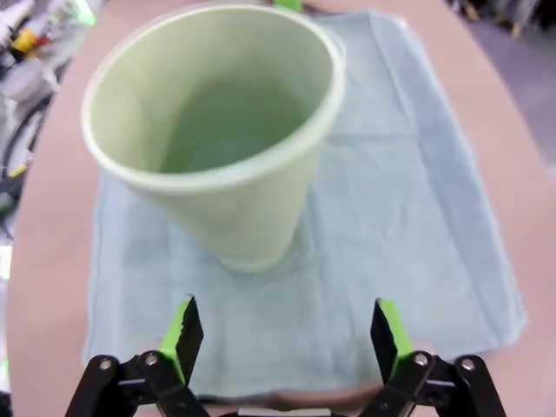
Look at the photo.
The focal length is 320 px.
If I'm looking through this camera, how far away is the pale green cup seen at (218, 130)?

17.2 cm

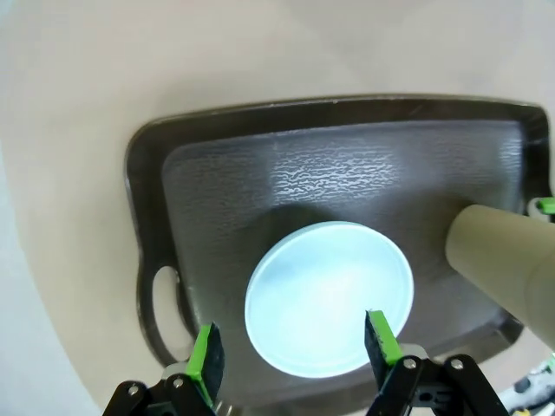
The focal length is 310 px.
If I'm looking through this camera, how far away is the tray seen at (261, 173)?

22.3 cm

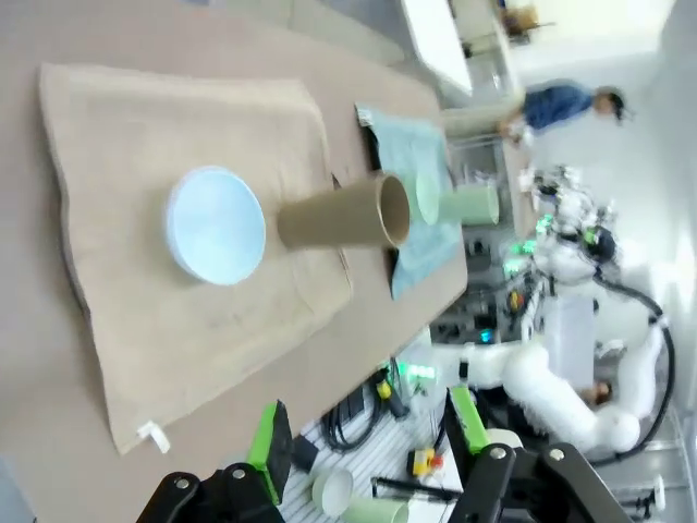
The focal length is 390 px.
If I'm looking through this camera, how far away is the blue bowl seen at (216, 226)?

40.1 cm

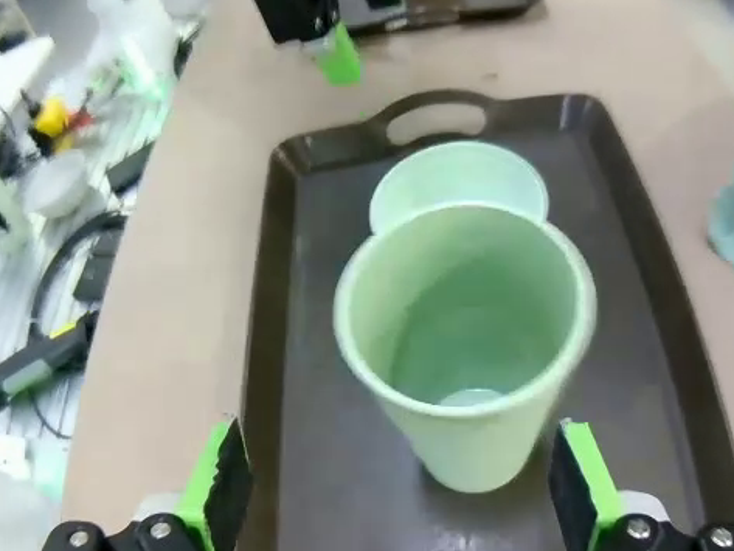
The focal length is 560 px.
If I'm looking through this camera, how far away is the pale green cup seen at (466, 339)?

27.9 cm

